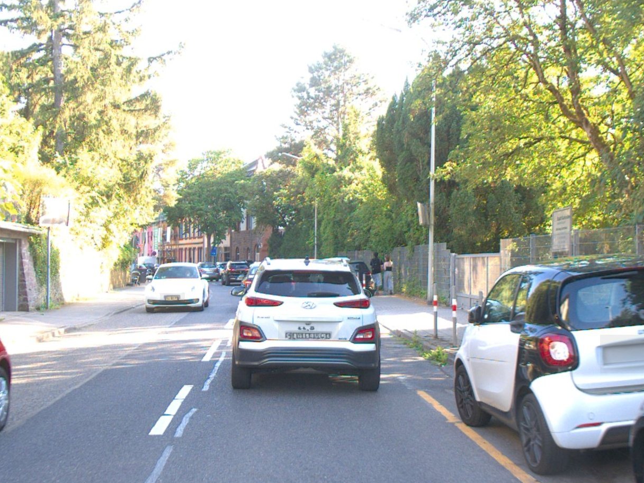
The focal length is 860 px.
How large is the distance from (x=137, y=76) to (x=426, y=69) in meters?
22.8

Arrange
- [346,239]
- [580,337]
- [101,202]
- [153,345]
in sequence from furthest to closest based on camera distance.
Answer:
[346,239] > [101,202] > [153,345] > [580,337]

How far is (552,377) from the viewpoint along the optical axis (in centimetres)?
634

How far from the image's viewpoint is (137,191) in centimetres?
3639

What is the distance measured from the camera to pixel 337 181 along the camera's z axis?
1991 inches

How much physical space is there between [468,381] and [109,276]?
36.6m

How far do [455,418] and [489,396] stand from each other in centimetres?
106

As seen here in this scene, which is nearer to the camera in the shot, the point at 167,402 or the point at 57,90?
the point at 167,402

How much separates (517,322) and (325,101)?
6152 centimetres

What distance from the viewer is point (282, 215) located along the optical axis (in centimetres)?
7483

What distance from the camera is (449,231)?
100ft

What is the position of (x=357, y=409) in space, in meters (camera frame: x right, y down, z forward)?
(0.38, 1.72, 9.16)

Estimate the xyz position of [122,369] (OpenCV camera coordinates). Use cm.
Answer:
(-294, 180, 1249)

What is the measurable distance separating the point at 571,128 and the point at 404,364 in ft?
26.2

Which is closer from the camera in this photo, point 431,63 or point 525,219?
point 431,63

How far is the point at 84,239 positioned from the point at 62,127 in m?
4.37

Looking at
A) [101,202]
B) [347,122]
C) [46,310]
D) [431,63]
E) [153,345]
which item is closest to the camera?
[153,345]

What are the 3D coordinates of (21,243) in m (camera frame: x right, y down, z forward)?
(-8.77, 0.05, 24.77)

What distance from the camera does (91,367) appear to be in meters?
12.8

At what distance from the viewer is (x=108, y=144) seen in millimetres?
36760

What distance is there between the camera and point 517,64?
18.9 meters

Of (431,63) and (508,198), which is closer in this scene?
(431,63)

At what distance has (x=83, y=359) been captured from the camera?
13.9m
